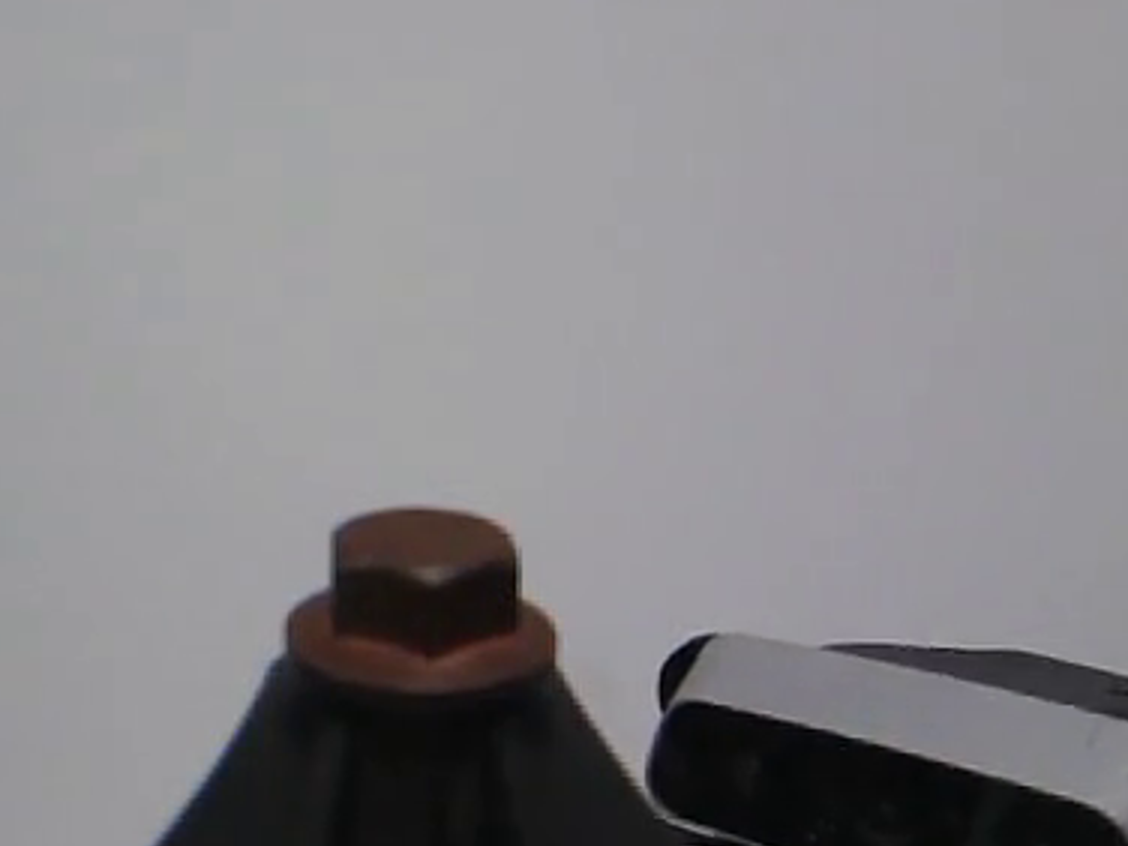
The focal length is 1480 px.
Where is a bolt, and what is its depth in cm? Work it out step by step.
Location: (421, 574)
Opposite edges: (334, 583), (517, 583)
Apparent size = 517 - 334 = 183 px
Physical size ≈ 1.3 cm
Depth = focal length * physical size / apparent size = 1480 * 1.3 / 183 = 10.5 cm
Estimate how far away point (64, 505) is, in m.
0.699
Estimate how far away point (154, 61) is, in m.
0.649
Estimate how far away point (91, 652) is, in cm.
70.9
